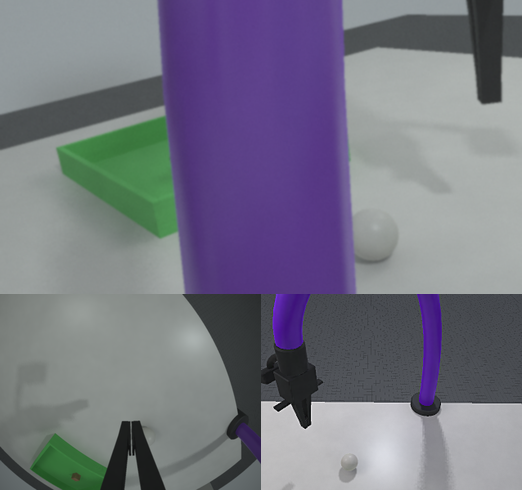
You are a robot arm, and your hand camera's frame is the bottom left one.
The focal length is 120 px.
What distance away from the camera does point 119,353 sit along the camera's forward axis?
0.188 metres

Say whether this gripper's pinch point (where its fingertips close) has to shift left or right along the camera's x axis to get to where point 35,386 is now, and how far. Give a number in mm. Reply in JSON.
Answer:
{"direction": "left", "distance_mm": 207}

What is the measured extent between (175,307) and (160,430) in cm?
24.6

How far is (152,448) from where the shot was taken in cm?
26.8

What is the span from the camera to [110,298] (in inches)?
6.03

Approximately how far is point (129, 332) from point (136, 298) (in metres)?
0.062

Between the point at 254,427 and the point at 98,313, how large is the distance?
96.56 inches

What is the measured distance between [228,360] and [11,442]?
1.531 metres

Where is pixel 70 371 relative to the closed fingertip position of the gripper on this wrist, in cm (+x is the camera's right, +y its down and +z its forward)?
(-10.9, -7.0, 8.4)

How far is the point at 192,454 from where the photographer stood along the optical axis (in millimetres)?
289

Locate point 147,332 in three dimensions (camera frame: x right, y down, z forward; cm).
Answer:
(2.8, -9.5, 17.7)

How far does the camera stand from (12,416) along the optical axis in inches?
9.24

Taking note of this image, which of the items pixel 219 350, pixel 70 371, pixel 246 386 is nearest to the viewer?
pixel 70 371

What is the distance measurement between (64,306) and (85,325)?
6.3 cm

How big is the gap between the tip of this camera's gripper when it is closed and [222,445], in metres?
0.379

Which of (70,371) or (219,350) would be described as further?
(219,350)

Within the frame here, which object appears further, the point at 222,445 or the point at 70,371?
the point at 222,445

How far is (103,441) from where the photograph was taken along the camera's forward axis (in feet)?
0.839

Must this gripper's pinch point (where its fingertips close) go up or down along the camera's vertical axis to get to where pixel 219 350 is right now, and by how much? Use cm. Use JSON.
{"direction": "up", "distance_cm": 38.1}

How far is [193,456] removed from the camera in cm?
29.4

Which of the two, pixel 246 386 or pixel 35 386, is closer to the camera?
pixel 35 386

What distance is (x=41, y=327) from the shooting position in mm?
162

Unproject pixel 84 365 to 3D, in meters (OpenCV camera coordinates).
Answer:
(-0.079, -0.046, 0.193)

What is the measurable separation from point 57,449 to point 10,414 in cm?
20.7

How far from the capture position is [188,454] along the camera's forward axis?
288 millimetres

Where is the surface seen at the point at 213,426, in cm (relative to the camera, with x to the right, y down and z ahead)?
(22.0, 9.2, 25.4)

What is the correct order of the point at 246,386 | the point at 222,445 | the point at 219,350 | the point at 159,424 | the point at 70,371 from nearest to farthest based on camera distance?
the point at 70,371 → the point at 159,424 → the point at 222,445 → the point at 219,350 → the point at 246,386
